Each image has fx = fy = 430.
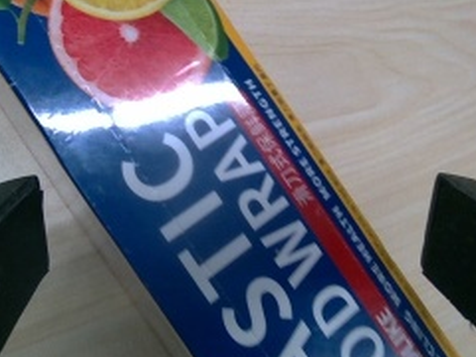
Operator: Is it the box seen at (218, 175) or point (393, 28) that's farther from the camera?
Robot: point (393, 28)
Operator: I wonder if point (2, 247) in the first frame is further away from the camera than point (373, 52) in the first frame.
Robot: no
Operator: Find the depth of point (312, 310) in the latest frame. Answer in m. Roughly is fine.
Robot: 0.09
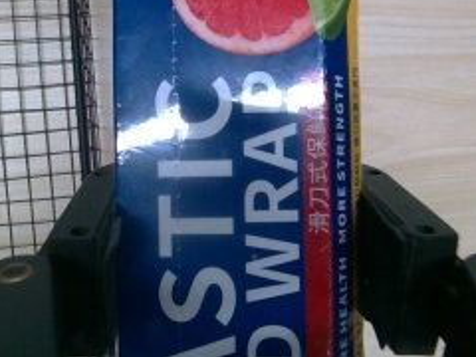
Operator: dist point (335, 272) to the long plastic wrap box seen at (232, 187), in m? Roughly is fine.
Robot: 0.02
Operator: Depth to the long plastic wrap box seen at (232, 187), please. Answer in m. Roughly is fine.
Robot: 0.07
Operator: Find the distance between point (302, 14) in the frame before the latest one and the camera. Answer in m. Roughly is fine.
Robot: 0.17
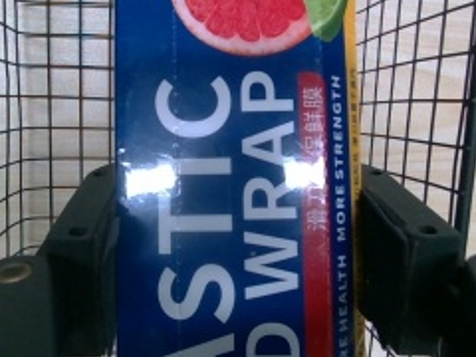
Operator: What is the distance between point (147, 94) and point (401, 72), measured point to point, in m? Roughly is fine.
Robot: 0.16
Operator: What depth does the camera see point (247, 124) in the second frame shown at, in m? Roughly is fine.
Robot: 0.07
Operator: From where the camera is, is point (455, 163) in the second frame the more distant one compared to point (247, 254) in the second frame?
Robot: yes
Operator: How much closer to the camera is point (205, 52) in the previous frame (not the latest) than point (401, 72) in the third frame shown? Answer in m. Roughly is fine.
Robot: 0.13
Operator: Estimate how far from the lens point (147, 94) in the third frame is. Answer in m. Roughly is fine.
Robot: 0.07
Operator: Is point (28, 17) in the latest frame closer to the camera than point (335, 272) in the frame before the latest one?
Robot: no
